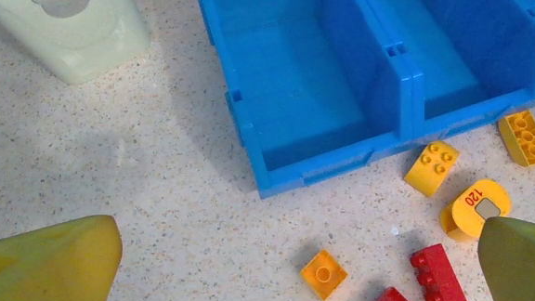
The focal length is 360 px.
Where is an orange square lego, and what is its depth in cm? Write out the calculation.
Position in the image: (324, 273)
Edges: (309, 261), (336, 287)
Span in pixels = √((336 - 309)² + (287 - 261)²) = 37 px
True span ≈ 3.2 cm
Distance from the camera = focal length · true span / span in pixels = 360 · 3.2 / 37 = 31.1 cm
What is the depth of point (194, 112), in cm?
41.7
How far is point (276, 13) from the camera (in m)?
0.46
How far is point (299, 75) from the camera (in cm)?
44.0
